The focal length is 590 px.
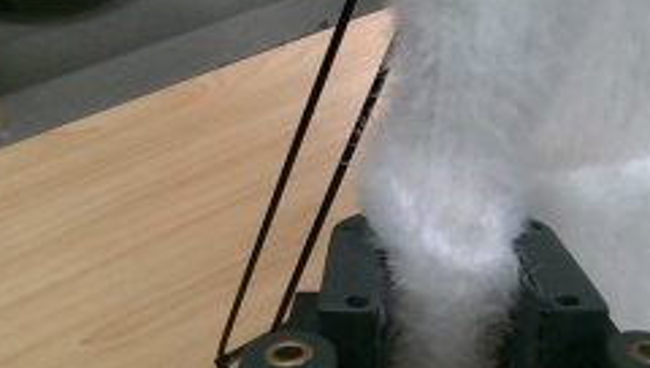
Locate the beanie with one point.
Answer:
(640, 77)

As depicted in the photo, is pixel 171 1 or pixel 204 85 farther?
pixel 171 1

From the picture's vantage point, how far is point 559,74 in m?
0.084

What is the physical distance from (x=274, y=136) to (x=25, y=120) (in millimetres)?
1209

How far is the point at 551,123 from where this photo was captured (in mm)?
88

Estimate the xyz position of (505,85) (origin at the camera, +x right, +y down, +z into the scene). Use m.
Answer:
(0.024, -0.013, 0.078)

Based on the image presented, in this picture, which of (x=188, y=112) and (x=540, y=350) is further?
(x=188, y=112)

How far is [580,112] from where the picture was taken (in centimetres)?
9.1

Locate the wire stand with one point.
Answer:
(288, 158)

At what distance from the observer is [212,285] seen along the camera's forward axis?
324 millimetres

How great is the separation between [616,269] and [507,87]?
57 millimetres

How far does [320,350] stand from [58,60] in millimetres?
1688

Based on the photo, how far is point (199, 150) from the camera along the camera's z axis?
40.2 centimetres

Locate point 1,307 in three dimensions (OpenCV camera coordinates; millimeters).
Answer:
(-173, 67, 325)

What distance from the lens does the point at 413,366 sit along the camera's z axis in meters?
0.088

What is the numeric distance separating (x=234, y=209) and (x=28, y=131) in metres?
1.207

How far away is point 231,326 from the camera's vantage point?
277 mm

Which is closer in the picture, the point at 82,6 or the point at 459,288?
the point at 459,288

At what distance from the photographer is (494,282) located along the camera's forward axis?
8.2 centimetres
